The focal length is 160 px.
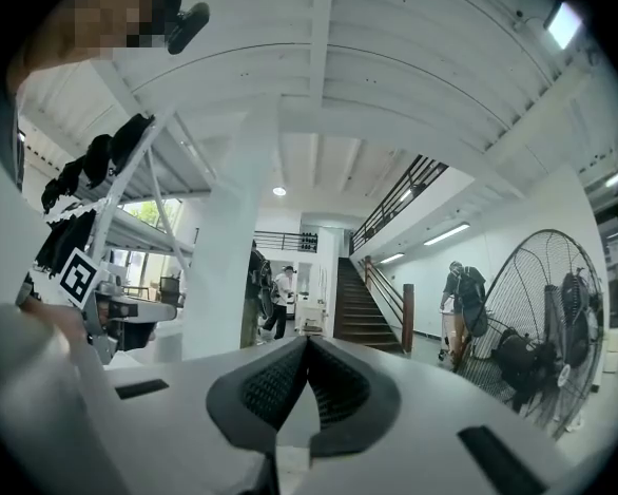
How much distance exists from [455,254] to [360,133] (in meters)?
3.44

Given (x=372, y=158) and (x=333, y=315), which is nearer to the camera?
(x=333, y=315)

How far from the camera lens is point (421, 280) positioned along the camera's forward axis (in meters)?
3.83

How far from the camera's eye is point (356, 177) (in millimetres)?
6526

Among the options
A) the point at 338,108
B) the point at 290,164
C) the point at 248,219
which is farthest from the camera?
the point at 290,164

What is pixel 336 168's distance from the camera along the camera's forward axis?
6.23 m

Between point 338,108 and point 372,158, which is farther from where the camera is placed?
point 372,158

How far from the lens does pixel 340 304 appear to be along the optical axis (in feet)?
8.38

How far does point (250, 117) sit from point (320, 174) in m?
6.18

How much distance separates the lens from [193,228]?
6401 millimetres

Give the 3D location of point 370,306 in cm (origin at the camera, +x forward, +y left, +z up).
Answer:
(368.5, -157.5, -150.1)

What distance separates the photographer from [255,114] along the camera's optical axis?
0.99 metres

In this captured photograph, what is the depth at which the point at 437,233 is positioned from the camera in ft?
10.71

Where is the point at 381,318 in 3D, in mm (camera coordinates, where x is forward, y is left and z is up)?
(3259, -1684, -1639)

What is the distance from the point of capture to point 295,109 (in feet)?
3.53

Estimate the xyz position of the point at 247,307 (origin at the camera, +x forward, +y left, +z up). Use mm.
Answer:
(2065, 883, -854)

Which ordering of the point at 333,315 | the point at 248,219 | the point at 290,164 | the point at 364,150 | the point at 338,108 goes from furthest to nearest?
the point at 290,164
the point at 364,150
the point at 333,315
the point at 338,108
the point at 248,219

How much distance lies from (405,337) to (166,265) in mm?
6911

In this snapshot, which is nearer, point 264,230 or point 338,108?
point 338,108

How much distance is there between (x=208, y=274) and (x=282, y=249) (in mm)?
5741

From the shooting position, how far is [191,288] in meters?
0.63

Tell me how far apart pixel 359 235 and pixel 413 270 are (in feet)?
9.20

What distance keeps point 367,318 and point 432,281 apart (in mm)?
2040
